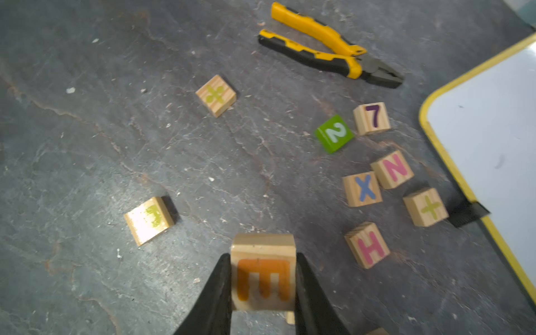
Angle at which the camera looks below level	78 degrees
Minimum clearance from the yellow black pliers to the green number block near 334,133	5.4cm
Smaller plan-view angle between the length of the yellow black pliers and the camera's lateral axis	23 degrees
